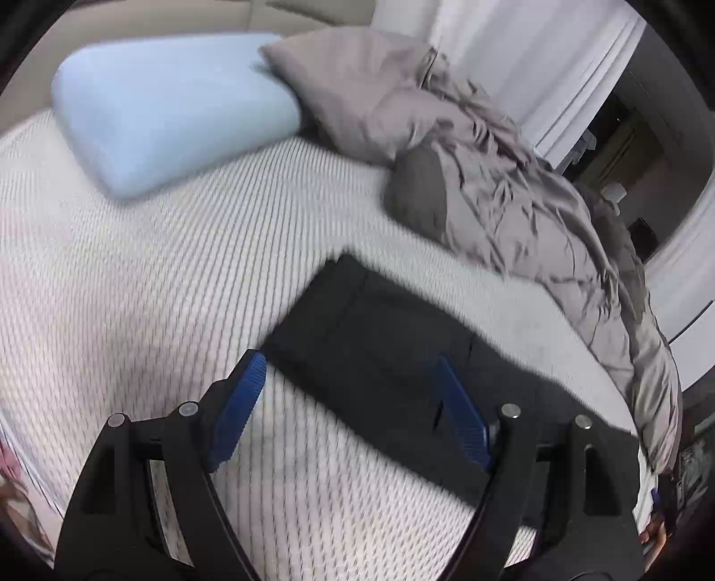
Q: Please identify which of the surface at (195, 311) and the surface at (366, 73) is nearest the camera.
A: surface at (195, 311)
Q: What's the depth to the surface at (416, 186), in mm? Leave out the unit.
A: 476
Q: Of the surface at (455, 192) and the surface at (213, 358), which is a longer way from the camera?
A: surface at (455, 192)
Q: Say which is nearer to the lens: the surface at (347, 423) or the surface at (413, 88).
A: surface at (347, 423)
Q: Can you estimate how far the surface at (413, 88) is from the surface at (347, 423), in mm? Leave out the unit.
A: 699
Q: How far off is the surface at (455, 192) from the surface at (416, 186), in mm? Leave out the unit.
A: 82
